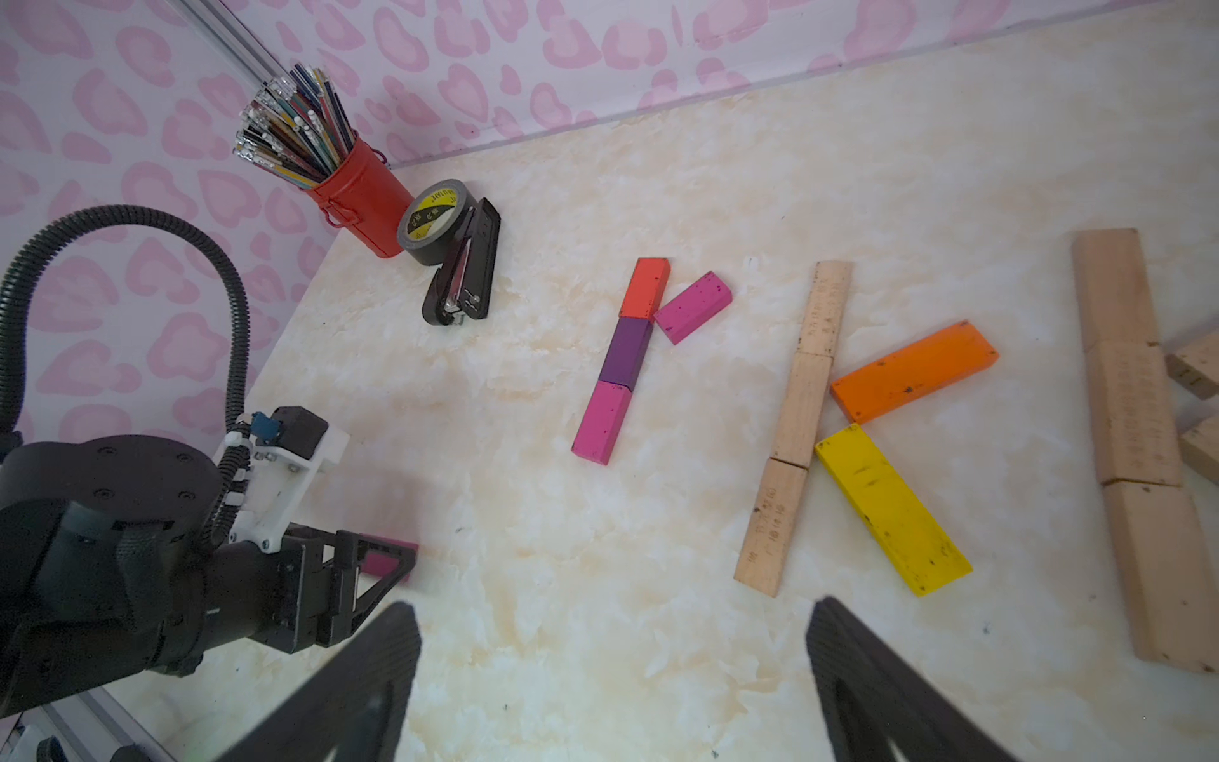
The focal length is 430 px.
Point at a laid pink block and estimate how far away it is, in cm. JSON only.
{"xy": [696, 305], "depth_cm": 35.5}
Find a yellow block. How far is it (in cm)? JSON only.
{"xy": [929, 562], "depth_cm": 23.0}
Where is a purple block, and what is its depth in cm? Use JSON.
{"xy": [628, 345], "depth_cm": 36.4}
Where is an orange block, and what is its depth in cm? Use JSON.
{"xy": [954, 353], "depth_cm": 26.7}
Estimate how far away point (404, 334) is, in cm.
50.8
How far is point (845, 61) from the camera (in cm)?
44.4
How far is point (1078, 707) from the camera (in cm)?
19.9
